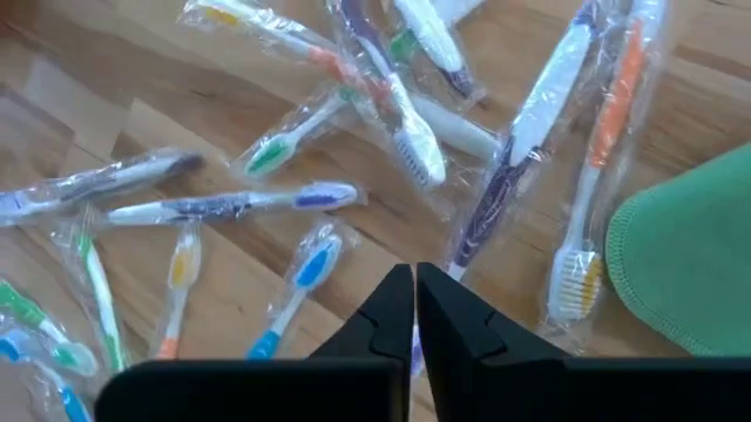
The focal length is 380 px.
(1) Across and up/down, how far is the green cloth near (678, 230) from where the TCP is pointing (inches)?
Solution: Roughly 3.8 in to the right and 0.0 in up.
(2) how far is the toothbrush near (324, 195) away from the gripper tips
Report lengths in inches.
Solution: About 3.4 in from the toothbrush near (324, 195).
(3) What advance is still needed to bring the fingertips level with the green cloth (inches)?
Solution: The green cloth is 1.2 in ahead.
